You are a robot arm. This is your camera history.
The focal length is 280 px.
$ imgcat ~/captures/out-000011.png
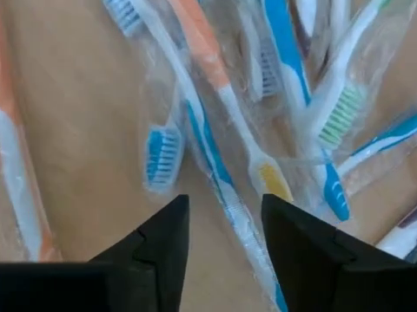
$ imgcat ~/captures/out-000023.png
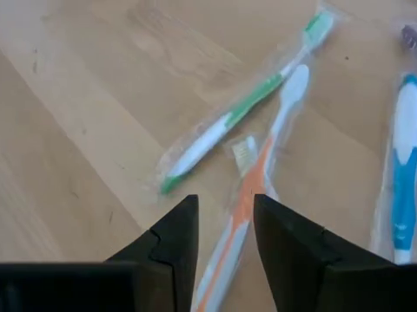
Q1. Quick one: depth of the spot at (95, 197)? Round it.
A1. approx. 19 centimeters

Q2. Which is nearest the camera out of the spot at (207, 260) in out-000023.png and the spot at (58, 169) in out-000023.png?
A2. the spot at (207, 260) in out-000023.png

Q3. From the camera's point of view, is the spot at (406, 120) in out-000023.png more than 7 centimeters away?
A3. yes

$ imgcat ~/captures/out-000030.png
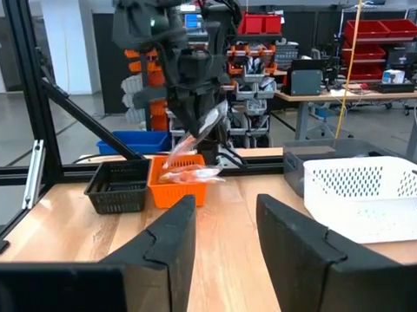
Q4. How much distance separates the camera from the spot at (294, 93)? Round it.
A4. approx. 217 centimeters

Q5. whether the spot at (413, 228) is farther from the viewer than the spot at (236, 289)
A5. yes

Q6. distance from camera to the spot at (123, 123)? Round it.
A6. approx. 359 centimeters

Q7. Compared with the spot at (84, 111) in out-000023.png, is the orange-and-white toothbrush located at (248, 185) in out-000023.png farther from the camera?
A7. no

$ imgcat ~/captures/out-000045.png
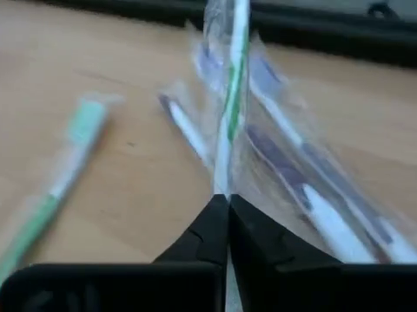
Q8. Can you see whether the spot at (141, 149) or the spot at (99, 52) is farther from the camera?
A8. the spot at (99, 52)

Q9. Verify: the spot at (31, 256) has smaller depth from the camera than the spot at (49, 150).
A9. yes

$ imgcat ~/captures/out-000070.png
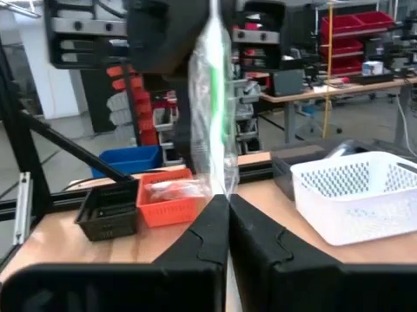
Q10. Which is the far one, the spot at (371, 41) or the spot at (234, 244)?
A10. the spot at (371, 41)

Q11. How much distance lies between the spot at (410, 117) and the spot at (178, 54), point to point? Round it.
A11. approx. 321 centimeters

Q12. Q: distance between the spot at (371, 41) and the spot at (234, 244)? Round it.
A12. approx. 436 centimeters

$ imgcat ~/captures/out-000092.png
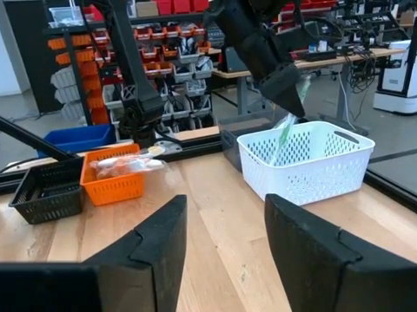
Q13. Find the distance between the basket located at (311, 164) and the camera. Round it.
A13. approx. 42 centimeters

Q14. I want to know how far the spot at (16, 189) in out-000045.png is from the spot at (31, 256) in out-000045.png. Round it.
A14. approx. 5 centimeters

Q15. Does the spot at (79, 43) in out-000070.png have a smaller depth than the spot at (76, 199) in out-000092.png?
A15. yes

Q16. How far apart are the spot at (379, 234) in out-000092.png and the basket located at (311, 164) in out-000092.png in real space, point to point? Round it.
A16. approx. 13 centimeters

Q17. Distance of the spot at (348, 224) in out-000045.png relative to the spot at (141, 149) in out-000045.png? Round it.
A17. approx. 12 centimeters

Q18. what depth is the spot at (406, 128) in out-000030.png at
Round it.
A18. approx. 374 centimeters

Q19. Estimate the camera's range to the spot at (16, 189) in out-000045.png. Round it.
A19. approx. 17 centimeters

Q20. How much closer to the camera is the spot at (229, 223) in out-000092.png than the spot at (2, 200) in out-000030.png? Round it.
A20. 178 centimeters

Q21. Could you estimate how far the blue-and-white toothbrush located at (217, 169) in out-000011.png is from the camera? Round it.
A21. approx. 12 centimeters

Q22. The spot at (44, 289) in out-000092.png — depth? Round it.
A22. approx. 3 centimeters

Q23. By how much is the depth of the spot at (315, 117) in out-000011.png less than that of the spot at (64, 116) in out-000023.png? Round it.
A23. 10 centimeters

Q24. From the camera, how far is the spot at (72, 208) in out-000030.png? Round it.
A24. approx. 54 centimeters

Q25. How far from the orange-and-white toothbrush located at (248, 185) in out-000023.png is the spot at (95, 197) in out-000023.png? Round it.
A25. approx. 10 centimeters

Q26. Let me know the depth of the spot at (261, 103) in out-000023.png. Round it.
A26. approx. 20 centimeters

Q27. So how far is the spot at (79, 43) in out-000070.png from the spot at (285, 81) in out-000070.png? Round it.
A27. approx. 213 centimeters

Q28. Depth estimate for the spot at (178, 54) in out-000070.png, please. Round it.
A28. approx. 17 centimeters

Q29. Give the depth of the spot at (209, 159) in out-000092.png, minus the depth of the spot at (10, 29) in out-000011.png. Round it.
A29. 54 centimeters

